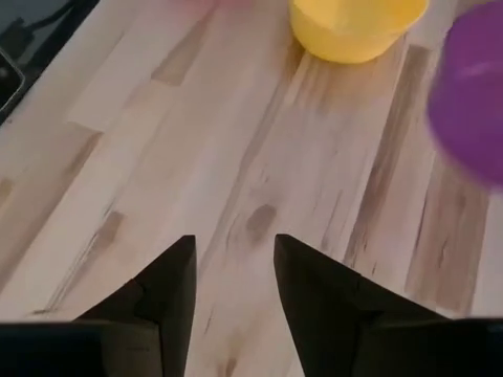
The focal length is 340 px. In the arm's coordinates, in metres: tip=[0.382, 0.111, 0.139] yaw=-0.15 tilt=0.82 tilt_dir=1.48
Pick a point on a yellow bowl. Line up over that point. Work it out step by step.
Yellow bowl: at (344, 35)
Spot straight below the gripper: (237, 309)
Gap right in the picture ≈ 0.094 m
Gap up in the picture ≈ 0.205 m
Picture right, in the arm's axes = (cos(yaw), sin(yaw)) = (cos(-0.15), sin(-0.15)) = (0.989, -0.149)
Picture up, in the arm's axes = (-sin(yaw), cos(yaw)) = (0.149, 0.989)
Move = gap right × picture right + gap up × picture up = 0.094 × (0.989, -0.149) + 0.205 × (0.149, 0.989) = (0.124, 0.189) m
Goal = tip + move = (0.382, 0.111) + (0.124, 0.189) = (0.506, 0.300) m
Length of the move = √(0.124² + 0.189²) = 0.226 m
Lined up already (within 0.02 m)? 0.226 ≥ 0.02, so no
